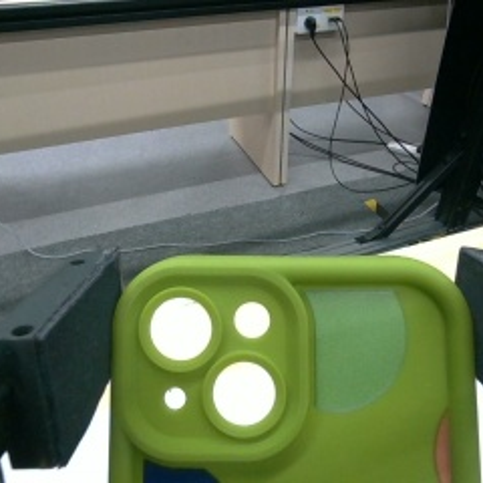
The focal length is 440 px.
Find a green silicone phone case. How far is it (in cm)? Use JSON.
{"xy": [312, 387], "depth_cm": 8.7}
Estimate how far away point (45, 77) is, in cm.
127.1
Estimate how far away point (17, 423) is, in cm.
6.9
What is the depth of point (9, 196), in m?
1.777
